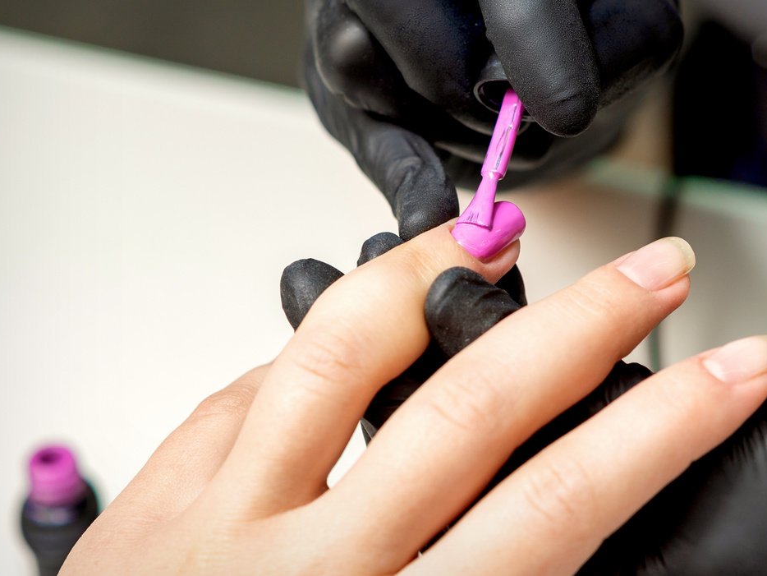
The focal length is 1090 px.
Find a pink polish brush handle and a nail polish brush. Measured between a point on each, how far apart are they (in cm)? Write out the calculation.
Pink polish brush handle: at (496, 161), depth ≈ 20.3 cm
Nail polish brush: at (484, 207), depth ≈ 18.8 cm
Gap in the image plane ≈ 1.0 cm
Depth gap = 20.3 − 18.8 = 1.5 cm
Total distance = √(gap in the image plane² + depth gap²) = √(1.0² + 1.5²) = 1.8 cm
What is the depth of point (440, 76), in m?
0.214
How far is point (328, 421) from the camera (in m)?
0.161
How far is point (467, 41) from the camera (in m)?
0.214
